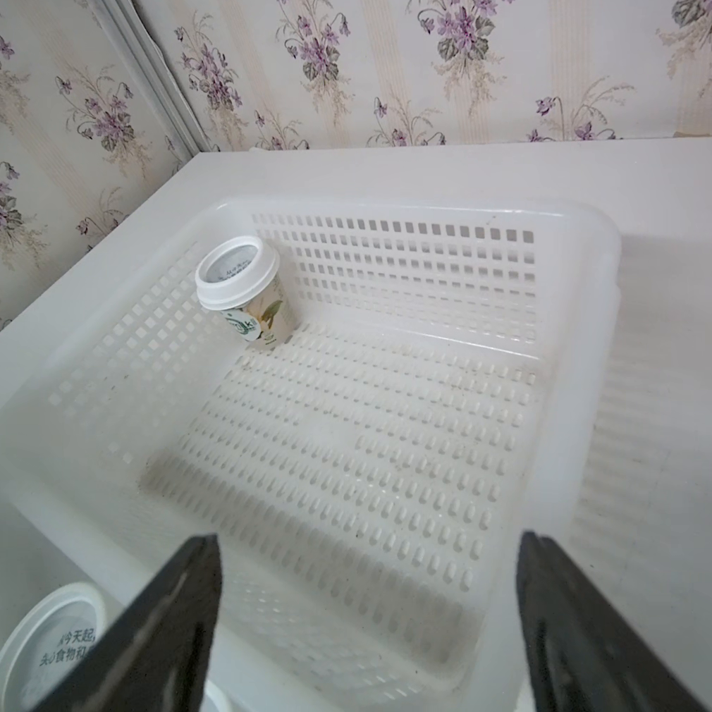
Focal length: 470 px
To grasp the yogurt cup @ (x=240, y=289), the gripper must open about 0.068 m.
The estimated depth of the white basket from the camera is 0.330 m.
